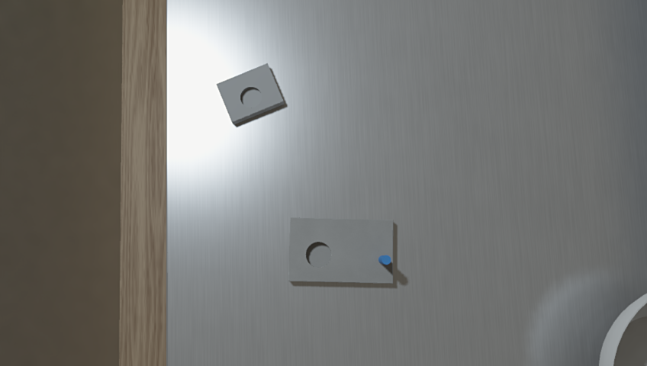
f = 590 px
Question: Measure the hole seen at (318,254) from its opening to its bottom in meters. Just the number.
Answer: 0.009

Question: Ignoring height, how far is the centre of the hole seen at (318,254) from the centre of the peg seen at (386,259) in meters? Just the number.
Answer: 0.068

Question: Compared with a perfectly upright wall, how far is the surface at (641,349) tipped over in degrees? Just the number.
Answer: 90

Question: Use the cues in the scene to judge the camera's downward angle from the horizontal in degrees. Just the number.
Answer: 83

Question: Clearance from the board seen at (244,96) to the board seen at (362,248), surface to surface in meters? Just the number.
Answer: 0.120

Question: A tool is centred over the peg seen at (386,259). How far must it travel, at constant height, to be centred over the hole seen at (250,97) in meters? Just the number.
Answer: 0.225

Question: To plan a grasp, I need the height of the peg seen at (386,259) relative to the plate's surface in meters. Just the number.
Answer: 0.036

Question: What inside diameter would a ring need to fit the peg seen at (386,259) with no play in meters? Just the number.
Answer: 0.009

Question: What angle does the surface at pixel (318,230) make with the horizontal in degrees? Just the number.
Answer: 0

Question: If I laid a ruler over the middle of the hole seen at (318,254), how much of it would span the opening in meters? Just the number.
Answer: 0.027

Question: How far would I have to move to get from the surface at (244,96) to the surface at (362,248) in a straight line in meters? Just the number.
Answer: 0.211

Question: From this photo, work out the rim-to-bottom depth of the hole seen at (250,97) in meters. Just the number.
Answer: 0.006

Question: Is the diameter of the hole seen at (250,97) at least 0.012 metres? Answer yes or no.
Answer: yes

